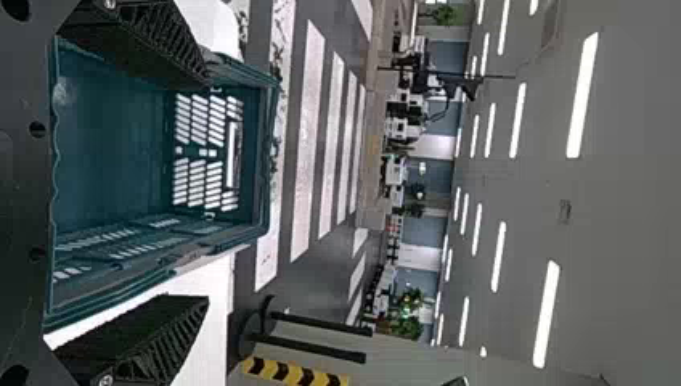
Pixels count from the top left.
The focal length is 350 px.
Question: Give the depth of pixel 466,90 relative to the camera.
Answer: 606 cm

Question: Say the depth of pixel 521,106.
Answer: 587 cm

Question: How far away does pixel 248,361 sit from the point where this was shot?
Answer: 255 cm

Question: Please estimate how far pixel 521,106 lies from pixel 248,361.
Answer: 568 cm

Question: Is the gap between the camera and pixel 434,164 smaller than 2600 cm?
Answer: Yes

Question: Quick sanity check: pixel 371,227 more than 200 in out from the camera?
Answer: Yes

